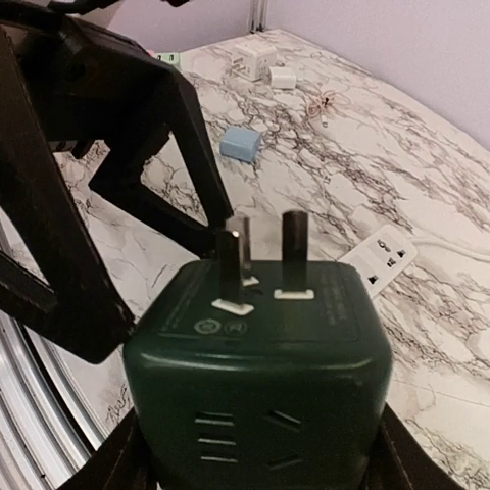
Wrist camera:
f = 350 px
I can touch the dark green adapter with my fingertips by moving 1 millimetre right, 40 millimetres up and 15 millimetres back.
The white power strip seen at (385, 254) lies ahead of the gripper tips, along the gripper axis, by 231 millimetres.
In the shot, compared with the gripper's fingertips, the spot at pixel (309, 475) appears lower.
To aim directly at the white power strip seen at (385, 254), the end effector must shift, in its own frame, down.
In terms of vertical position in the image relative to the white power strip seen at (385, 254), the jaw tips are further down.
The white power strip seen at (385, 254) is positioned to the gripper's right.
